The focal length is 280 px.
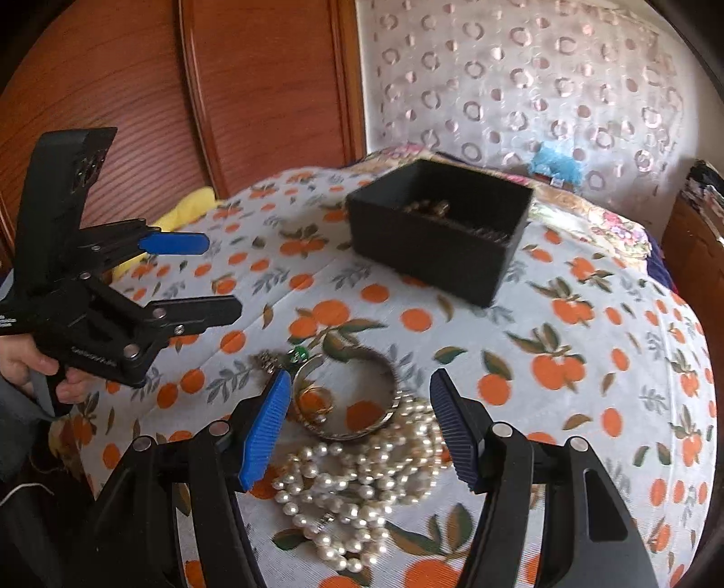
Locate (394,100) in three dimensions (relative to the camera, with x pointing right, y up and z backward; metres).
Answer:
(0.258, 1.575, -1.710)

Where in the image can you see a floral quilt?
(602, 217)

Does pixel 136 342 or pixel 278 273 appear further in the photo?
pixel 278 273

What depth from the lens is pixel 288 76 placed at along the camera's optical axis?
764 millimetres

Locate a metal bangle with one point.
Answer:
(362, 398)

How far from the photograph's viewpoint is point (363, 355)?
17.0cm

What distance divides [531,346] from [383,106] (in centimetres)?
227.8

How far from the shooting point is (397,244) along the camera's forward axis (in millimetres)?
204

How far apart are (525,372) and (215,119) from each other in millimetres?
973

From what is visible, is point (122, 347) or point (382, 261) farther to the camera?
point (382, 261)

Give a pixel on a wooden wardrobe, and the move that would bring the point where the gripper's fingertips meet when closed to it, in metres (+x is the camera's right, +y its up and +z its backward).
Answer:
(204,91), offset (-0.475, 0.686, -0.424)

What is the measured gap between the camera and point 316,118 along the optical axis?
0.982m

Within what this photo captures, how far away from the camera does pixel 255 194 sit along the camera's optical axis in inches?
14.84

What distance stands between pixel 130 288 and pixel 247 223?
16.9cm

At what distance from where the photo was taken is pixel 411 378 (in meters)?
0.157

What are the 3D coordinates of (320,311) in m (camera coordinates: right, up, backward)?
(-0.029, -0.004, -0.199)

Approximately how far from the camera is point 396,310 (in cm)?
19.5

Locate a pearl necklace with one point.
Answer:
[362,475]

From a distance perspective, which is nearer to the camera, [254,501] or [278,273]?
[254,501]

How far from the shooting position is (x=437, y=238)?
17.6 centimetres

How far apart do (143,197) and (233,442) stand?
0.875m

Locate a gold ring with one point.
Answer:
[317,400]
